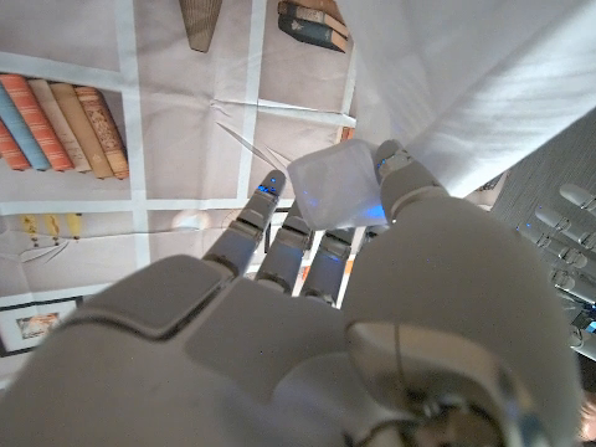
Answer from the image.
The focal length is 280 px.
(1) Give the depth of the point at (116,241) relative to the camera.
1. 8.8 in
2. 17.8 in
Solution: 2. 17.8 in
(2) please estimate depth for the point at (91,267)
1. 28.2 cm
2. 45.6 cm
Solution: 2. 45.6 cm
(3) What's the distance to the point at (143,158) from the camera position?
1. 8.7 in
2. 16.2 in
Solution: 2. 16.2 in
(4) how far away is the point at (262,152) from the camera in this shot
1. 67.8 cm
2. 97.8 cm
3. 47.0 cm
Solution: 3. 47.0 cm
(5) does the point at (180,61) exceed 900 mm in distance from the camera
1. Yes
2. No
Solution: 2. No
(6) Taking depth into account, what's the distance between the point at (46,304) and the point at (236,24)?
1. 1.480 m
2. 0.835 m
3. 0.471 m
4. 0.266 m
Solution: 3. 0.471 m
